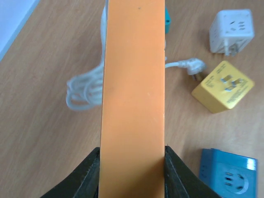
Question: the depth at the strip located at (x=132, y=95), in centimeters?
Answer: Looks like 8.1 cm.

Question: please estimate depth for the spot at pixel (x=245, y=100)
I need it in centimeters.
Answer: About 29.4 cm from the camera.

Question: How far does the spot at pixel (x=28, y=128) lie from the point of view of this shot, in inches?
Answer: I'd say 13.2 in.

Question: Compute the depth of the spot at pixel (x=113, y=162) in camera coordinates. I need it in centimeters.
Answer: The depth is 7.6 cm.

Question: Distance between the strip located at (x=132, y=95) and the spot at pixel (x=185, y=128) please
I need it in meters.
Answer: Close to 0.243 m.

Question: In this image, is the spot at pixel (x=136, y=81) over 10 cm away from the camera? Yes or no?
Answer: No.

